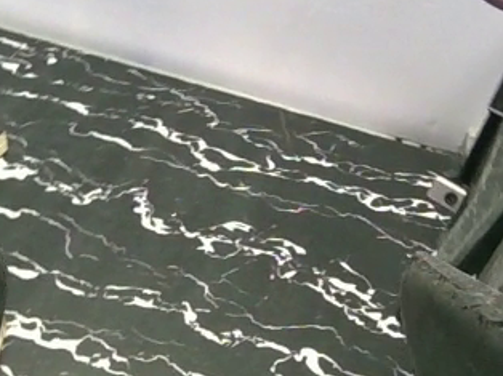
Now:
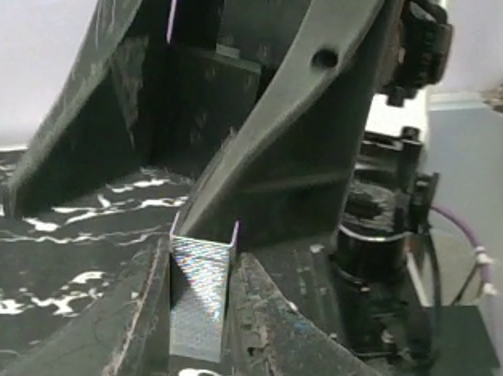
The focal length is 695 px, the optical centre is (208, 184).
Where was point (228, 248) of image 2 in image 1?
moved
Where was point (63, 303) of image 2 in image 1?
[207, 241]
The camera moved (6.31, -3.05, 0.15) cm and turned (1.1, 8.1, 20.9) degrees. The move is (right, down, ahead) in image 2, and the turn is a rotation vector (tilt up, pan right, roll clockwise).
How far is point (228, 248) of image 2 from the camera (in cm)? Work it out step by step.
Match in image 1: it moved, so can't triangulate
Estimated depth ≈ 14.6 cm
